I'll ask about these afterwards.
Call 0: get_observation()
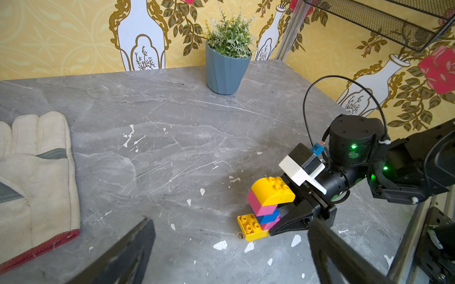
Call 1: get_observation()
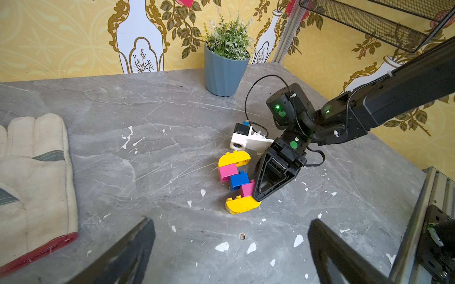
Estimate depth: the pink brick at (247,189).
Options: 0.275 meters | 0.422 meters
0.275 meters
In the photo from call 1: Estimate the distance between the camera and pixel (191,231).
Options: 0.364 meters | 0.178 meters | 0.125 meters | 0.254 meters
0.254 meters
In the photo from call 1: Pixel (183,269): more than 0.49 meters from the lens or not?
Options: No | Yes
No
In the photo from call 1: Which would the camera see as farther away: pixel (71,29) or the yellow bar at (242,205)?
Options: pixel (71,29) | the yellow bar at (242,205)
pixel (71,29)
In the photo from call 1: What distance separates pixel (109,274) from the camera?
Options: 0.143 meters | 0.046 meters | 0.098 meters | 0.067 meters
0.067 meters
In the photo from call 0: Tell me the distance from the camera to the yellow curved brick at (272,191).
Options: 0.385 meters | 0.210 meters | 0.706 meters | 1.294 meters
0.210 meters
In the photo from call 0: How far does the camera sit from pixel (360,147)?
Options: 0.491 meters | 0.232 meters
0.232 meters
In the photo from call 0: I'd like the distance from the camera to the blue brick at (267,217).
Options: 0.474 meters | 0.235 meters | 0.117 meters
0.235 meters
